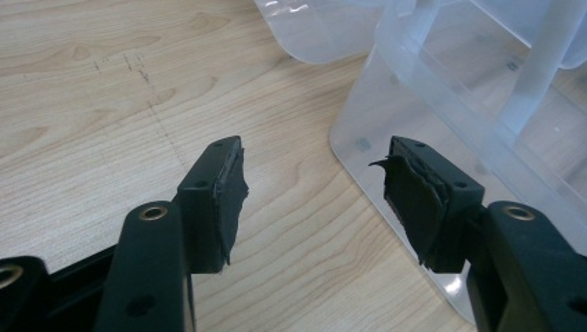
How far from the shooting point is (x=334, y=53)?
0.279m

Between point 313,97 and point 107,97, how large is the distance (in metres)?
0.153

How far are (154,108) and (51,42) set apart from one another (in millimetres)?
95

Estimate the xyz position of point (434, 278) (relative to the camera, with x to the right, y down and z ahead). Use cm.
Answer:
(9.1, 7.3, 19.3)

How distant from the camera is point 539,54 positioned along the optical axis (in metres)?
0.109

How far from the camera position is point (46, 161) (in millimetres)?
177

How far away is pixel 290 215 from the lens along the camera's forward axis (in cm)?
19.4

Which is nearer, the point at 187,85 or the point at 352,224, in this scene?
the point at 352,224

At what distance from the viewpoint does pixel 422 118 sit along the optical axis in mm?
151

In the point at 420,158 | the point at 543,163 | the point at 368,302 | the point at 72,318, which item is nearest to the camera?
the point at 72,318

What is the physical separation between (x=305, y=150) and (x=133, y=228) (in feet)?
0.534

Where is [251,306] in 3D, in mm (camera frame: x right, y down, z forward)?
(-23, 76, 162)

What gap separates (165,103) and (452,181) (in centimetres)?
19.8

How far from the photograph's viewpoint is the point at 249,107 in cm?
23.0

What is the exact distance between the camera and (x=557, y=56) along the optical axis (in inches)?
4.19

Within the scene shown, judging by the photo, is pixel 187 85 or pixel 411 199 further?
pixel 187 85

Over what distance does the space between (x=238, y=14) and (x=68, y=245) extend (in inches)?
9.18

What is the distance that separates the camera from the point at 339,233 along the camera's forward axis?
195 millimetres

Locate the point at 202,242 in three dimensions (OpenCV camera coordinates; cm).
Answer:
(-2.4, 2.0, 8.0)

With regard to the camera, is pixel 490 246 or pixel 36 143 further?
pixel 36 143

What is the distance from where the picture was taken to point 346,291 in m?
0.178

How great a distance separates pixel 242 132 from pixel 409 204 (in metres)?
0.148

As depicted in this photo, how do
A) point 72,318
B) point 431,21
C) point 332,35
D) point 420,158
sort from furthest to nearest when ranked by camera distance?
1. point 332,35
2. point 431,21
3. point 420,158
4. point 72,318
